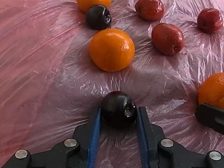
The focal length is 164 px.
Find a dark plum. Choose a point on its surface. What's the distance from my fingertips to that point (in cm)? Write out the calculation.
Where the fingertips would meet: at (116, 112), depth ≈ 13.1 cm
Dark plum: at (119, 112), depth ≈ 10.6 cm
Forward = object depth - fingertip depth = 10.6 - 13.1 = -2.5 cm
Right of the fingertips ≈ 0.2 cm
Down from the fingertips ≈ -0.7 cm
Total distance = √(forward² + right² + down²) = √((-2.5)² + 0.2² + (-0.7)²) = 2.6 cm
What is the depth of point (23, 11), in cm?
15.1
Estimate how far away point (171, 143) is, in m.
0.075
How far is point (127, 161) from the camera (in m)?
0.093
